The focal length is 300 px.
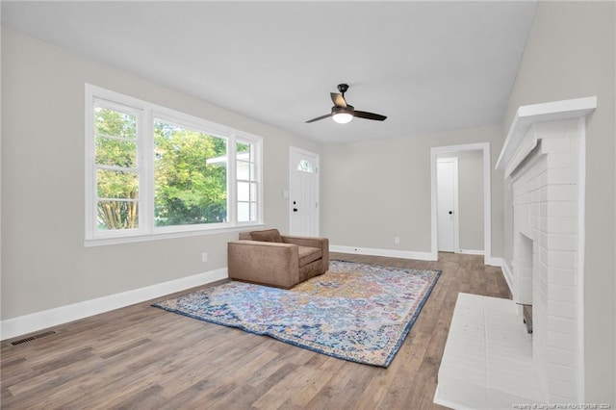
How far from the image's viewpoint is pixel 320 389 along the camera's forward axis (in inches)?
67.6

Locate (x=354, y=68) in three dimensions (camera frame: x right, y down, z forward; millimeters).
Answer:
(479, -1398, 3090)

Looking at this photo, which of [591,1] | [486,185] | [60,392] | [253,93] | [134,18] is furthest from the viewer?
[486,185]

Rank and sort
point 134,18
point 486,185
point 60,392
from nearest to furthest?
point 60,392 → point 134,18 → point 486,185

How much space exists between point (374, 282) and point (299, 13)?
3.18 metres

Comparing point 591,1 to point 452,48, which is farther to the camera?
point 452,48

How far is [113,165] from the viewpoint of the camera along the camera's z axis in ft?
10.3

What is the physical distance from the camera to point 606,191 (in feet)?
3.51

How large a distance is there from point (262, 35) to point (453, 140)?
14.3ft

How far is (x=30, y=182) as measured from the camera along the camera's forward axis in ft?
8.30

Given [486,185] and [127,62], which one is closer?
[127,62]

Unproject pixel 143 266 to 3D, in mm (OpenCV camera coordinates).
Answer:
(-1823, 679, 3344)

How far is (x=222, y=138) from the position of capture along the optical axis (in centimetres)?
442

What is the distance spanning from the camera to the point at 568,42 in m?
1.58

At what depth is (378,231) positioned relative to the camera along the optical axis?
6316mm

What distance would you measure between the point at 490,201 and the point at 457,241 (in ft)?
5.47

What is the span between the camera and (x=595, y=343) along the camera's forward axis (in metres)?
1.16

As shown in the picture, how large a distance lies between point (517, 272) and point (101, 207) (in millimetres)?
3893

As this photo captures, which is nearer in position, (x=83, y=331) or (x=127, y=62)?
(x=83, y=331)

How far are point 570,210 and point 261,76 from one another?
2942 mm

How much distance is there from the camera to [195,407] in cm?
157

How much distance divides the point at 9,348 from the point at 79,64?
2464mm

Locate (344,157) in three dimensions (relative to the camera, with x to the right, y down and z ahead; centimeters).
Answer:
(81, -107, 676)
